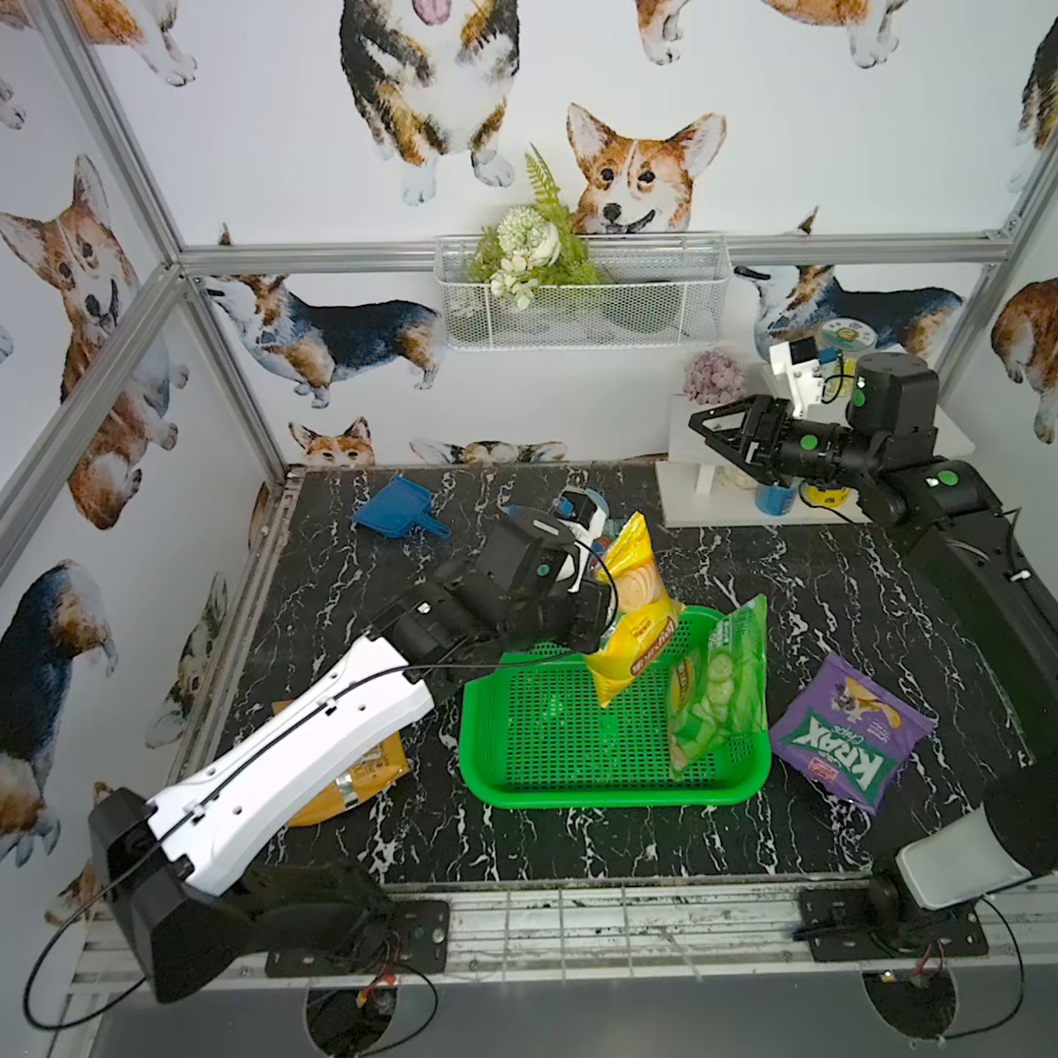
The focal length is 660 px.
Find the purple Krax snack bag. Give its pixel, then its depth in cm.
(851, 734), 87.2 cm
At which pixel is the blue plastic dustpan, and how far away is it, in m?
(403, 507), 1.197 m
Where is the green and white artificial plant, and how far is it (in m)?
(534, 246), 0.792 m
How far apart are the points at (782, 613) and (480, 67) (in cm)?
85.5
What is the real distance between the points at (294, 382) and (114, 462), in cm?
36.8
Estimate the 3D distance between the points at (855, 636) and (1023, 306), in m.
0.54
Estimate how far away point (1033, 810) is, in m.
0.46
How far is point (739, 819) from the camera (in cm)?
83.5
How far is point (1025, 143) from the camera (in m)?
0.86
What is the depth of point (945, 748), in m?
0.89
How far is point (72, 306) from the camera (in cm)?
75.1
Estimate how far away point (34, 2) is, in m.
0.70
